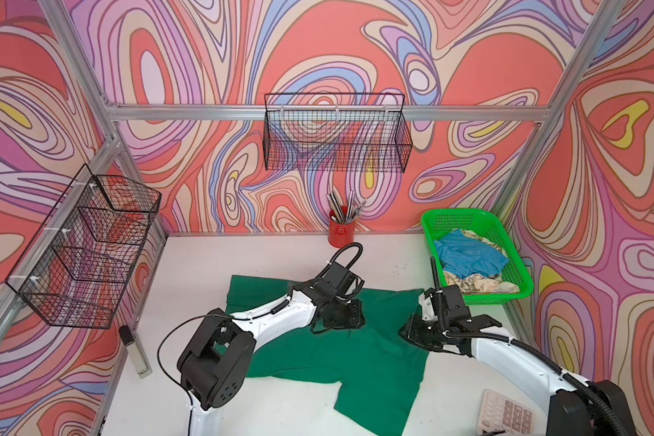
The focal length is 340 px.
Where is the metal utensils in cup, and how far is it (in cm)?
(343, 214), 117.6 cm
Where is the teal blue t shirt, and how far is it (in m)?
(460, 254), 1.110 m
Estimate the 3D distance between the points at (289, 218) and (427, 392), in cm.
72.6
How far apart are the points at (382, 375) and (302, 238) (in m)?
0.591
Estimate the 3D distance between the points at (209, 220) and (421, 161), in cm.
76.0
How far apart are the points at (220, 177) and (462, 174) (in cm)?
79.5
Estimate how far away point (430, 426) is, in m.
0.821
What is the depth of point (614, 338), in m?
0.744
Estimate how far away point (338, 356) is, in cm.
92.0
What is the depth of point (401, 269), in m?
1.143
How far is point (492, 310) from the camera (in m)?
1.031
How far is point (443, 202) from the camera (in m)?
1.188
